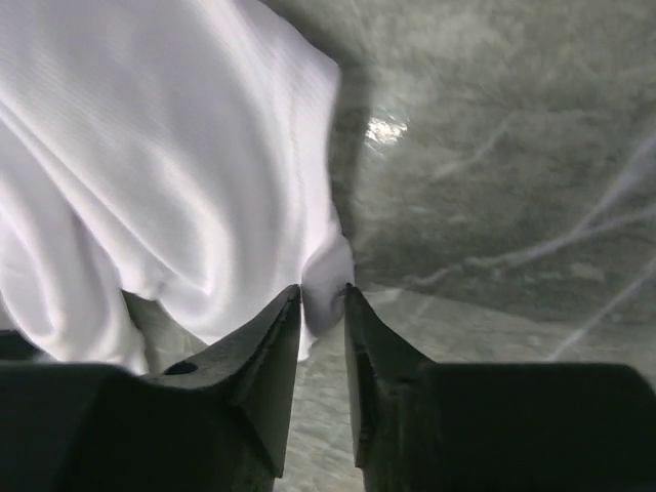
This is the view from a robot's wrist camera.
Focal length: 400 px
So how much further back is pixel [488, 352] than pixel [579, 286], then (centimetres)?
3.1
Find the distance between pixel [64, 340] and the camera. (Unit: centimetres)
18.0
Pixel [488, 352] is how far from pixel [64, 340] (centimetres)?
18.3
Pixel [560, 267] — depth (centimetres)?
11.8
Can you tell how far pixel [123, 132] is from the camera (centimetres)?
11.6
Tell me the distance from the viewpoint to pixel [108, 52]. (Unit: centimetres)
10.9
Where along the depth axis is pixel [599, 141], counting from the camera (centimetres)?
9.6
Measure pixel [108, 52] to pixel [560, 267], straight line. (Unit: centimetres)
14.2
